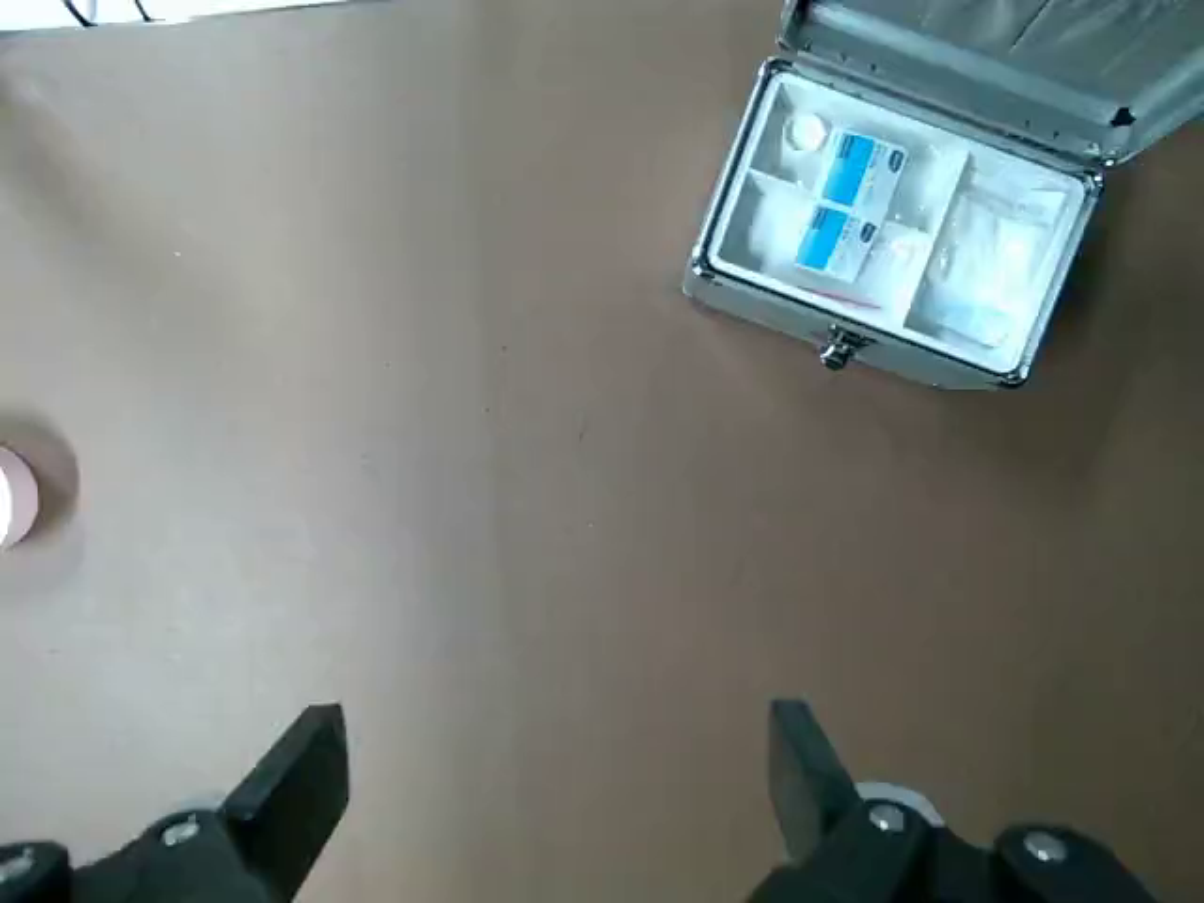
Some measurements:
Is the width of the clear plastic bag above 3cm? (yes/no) Yes
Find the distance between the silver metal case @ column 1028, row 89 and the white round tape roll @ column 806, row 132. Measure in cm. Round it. 14cm
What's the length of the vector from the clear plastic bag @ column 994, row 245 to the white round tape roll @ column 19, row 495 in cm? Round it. 82cm
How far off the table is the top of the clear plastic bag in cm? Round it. 10cm
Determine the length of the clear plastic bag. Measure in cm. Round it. 11cm
